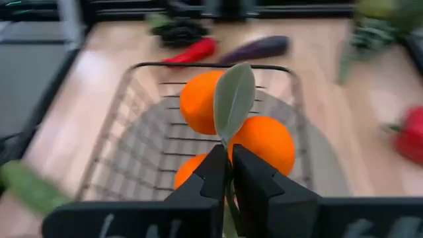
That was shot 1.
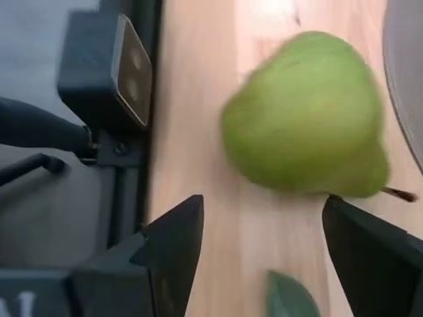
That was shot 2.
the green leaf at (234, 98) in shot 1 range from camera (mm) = 106
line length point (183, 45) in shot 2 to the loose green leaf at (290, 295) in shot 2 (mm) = 169
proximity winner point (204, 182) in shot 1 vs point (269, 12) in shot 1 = point (204, 182) in shot 1
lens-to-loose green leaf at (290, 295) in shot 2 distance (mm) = 139
